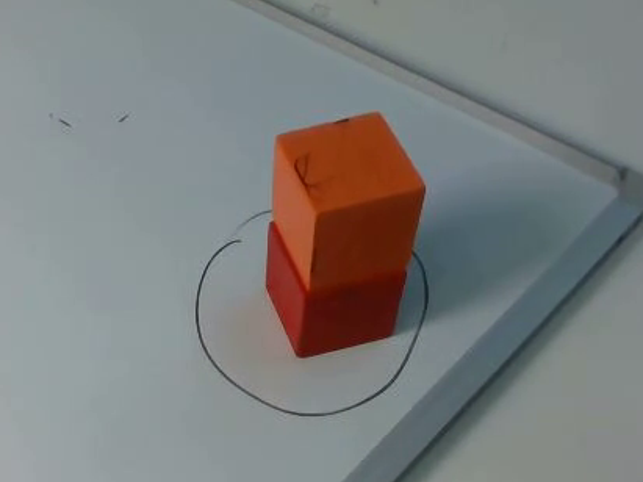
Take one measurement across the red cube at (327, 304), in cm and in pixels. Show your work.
Physical size ≈ 6.8 cm
Edges: (266, 282), (392, 328)
Size in pixels = sqrt((392 - 266)^2 + (328 - 282)^2) = 134 px
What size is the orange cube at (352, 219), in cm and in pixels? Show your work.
Physical size ≈ 7.1 cm
Edges: (329, 125), (368, 280)
Size in pixels = sqrt((368 - 329)^2 + (280 - 125)^2) = 160 px
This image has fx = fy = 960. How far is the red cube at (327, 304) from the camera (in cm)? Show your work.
Distance from the camera = focal length * physical size / size in pixels = 960 * 6.8 / 134 = 48.7 cm
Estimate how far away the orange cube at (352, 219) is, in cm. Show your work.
Distance from the camera = focal length * physical size / size in pixels = 960 * 7.1 / 160 = 42.6 cm
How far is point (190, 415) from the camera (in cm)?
46.3
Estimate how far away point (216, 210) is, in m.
0.543
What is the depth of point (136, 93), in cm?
60.8
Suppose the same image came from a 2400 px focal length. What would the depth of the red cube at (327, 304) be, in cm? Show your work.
Distance from the camera = focal length * physical size / size in pixels = 2400 * 6.8 / 134 = 121.8 cm
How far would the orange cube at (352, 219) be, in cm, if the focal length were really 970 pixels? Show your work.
Distance from the camera = focal length * physical size / size in pixels = 970 * 7.1 / 160 = 43.0 cm
